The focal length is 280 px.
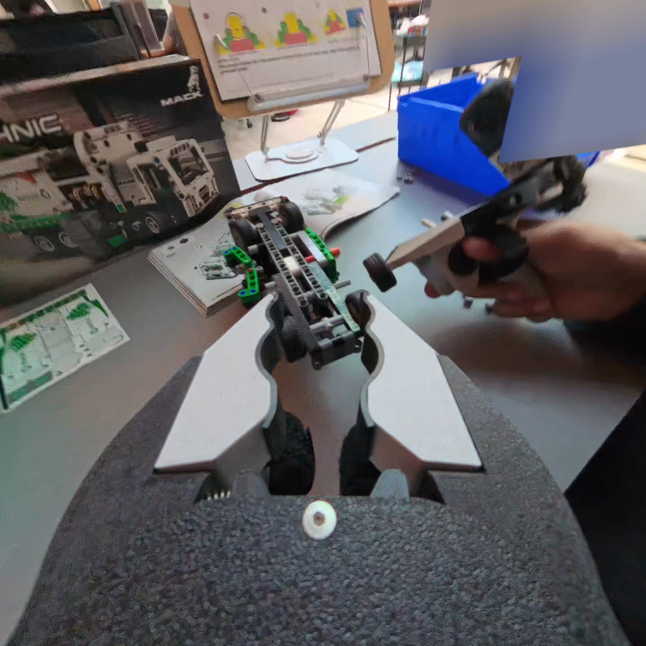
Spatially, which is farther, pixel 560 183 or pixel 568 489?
pixel 560 183

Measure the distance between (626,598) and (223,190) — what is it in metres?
0.58

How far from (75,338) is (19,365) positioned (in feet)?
0.18

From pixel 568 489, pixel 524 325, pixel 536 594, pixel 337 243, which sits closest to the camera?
pixel 536 594

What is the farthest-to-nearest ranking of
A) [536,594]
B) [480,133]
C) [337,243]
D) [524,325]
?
[337,243], [524,325], [480,133], [536,594]

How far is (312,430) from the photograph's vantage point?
230 millimetres

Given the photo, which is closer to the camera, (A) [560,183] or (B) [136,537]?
(B) [136,537]

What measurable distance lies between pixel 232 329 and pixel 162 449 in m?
0.05

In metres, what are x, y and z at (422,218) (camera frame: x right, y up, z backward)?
(0.152, 0.159, -0.426)

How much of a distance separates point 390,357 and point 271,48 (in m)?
0.57

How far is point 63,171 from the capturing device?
1.071ft

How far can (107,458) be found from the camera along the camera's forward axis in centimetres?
6.3

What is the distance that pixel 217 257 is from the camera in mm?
392

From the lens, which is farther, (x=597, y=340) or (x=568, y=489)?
(x=597, y=340)

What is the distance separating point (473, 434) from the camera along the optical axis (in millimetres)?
68

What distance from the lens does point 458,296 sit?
12.45 inches

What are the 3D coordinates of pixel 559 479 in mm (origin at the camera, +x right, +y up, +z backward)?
(167, -111, -195)

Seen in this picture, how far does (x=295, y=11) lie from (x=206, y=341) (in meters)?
0.53

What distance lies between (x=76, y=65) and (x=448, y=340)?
4.259ft

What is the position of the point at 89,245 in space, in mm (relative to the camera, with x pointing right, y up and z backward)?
(-314, 104, -379)

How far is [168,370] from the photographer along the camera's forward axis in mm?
277

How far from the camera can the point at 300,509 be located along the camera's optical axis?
0.05 m

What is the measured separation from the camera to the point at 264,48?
0.44 meters
